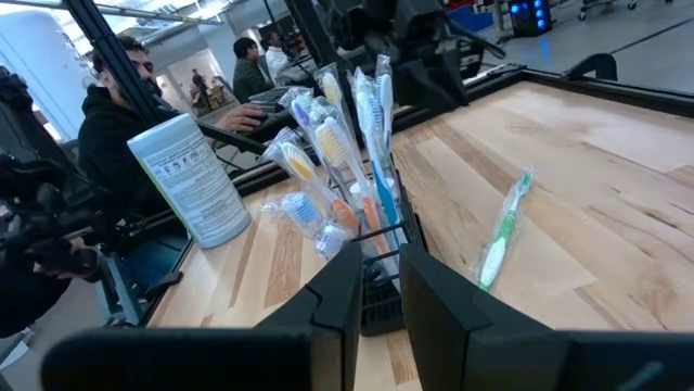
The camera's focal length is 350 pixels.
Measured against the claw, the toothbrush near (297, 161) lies left.
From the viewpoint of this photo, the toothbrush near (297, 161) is 23.3 centimeters away.
